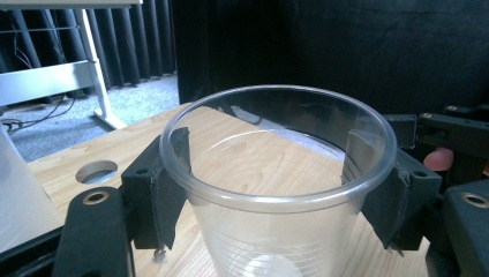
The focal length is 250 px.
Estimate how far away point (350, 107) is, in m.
0.099
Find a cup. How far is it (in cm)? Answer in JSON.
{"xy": [291, 147], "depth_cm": 13.8}
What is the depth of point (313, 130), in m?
0.125
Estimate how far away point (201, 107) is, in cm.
10.9
